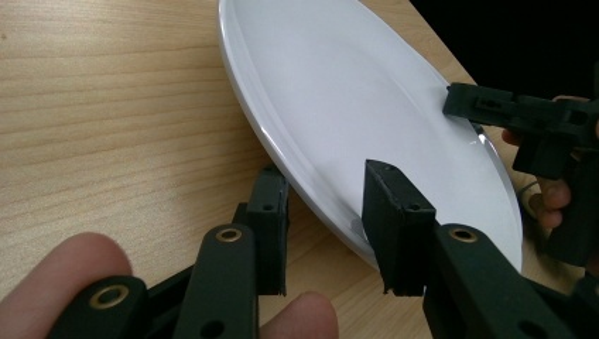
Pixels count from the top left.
> What's the depth to the top plate near (353, 91)? In inches, please.
7.4
> Camera-to-spot at pixel (370, 98) range? In inches, please.
7.8
> Say which is nearer to the lens: the spot at pixel (136, 110) or the spot at pixel (373, 143).
spot at pixel (136, 110)
